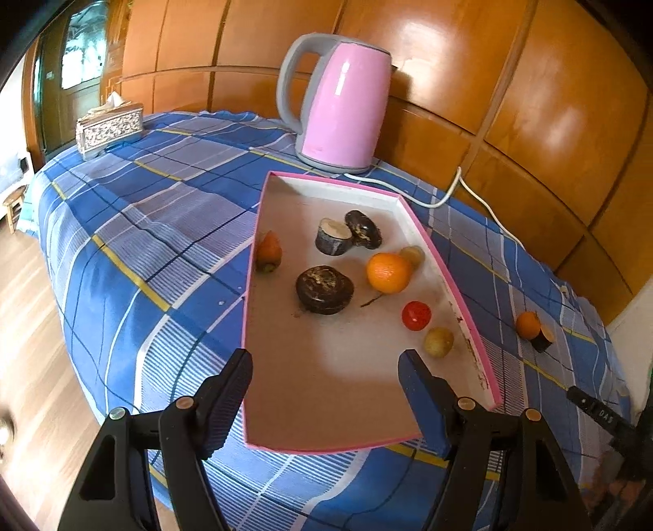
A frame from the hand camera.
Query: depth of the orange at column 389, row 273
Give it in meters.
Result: 0.207m
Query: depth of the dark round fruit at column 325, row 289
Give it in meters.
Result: 0.186m
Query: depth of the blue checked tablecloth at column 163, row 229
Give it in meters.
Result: 0.220m
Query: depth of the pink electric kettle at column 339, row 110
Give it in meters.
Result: 0.323m
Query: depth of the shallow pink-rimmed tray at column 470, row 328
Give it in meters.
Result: 0.194m
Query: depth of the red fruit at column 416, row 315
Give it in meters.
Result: 0.196m
